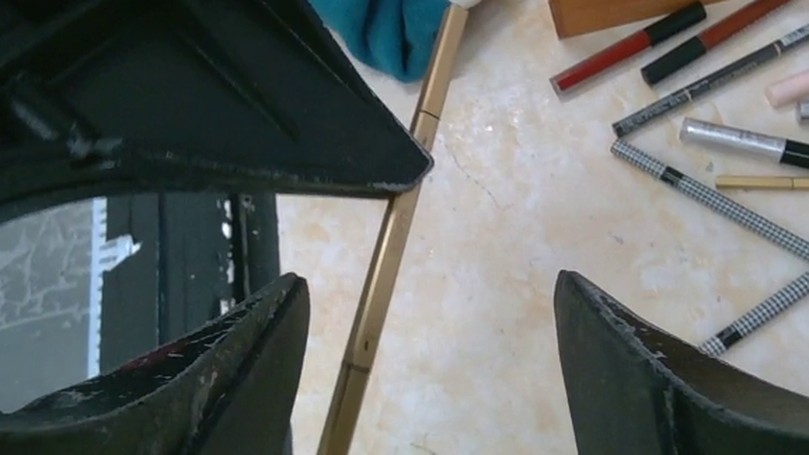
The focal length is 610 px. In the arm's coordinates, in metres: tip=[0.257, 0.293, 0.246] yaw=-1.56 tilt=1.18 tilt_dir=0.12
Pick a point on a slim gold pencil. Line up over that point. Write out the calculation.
Slim gold pencil: pixel (400, 211)
Where the gripper would land: (540, 347)
Gap right in the picture: about -0.011 m
Gap up in the picture: about 0.022 m
Picture right, in the arm's axes = (cos(yaw), sin(yaw)) = (cos(-1.56), sin(-1.56)) = (0.011, -1.000)
Picture up, in the arm's axes = (-sin(yaw), cos(yaw)) = (1.000, 0.011)
Move = gap right * picture right + gap up * picture up = -0.011 * (0.011, -1.000) + 0.022 * (1.000, 0.011) = (0.022, 0.011) m
Target = tip + move = (0.257, 0.293) + (0.022, 0.011) = (0.279, 0.304) m
Distance to move = sqrt(0.022^2 + 0.011^2) = 0.025 m
Lined up before the move (within 0.02 m)? 0.025 >= 0.02, so no
